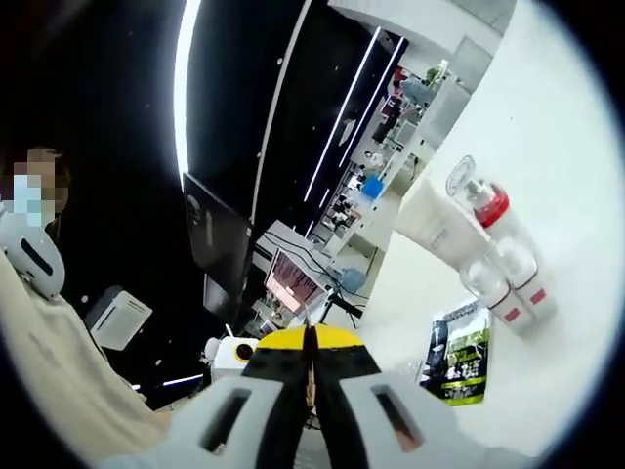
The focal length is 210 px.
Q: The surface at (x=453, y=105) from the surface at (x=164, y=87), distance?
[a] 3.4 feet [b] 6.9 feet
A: [b] 6.9 feet
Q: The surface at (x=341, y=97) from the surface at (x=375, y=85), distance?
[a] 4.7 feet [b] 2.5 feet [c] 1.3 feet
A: [a] 4.7 feet
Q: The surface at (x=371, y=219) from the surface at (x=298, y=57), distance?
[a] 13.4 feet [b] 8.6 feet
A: [b] 8.6 feet
